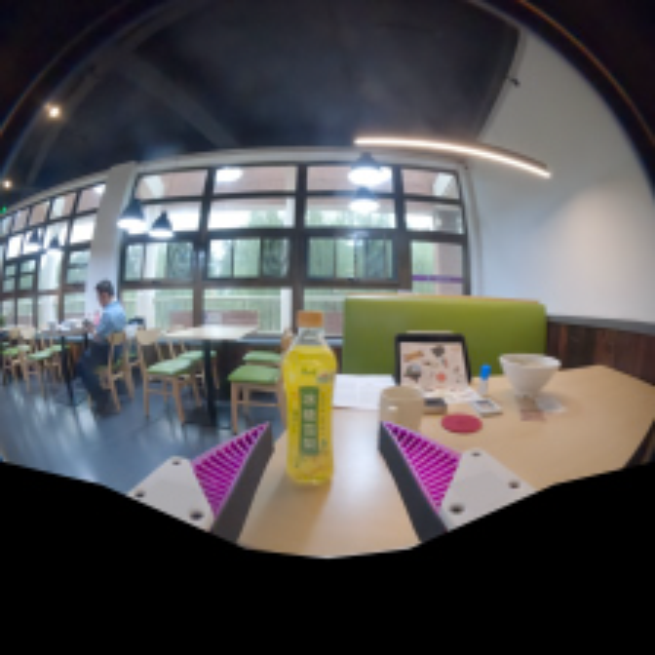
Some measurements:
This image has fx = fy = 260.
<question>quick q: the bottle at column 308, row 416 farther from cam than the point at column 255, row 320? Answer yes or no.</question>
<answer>No</answer>
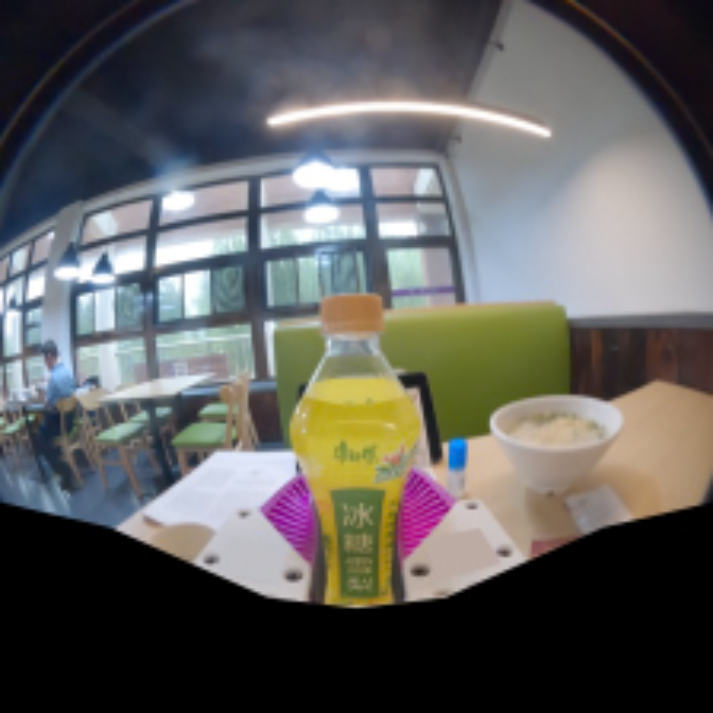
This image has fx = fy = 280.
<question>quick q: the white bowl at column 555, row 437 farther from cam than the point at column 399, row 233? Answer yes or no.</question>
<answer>No</answer>
